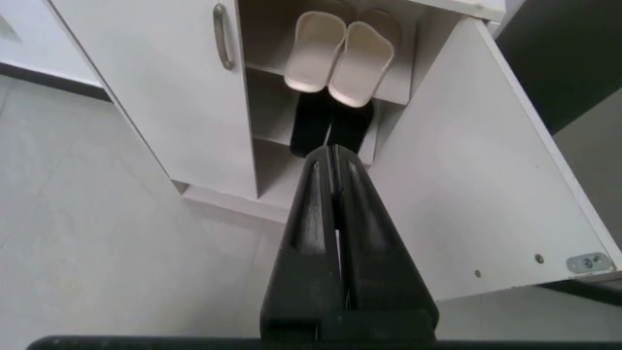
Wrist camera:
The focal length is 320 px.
From the camera, how far is the black slippers @ column 351, row 124? Reply in plain English.

In this image, the depth of the black slippers @ column 351, row 124 is roughly 71.1 cm.

please estimate depth for the open door @ column 477, row 185
Reply in plain English.

The depth of the open door @ column 477, row 185 is 35.7 cm.

Please compute the straight-line distance between the black slippers @ column 351, row 124 and the open door @ column 477, row 185. Reply in plain English.

A straight line from the black slippers @ column 351, row 124 to the open door @ column 477, row 185 would be 38.7 cm long.

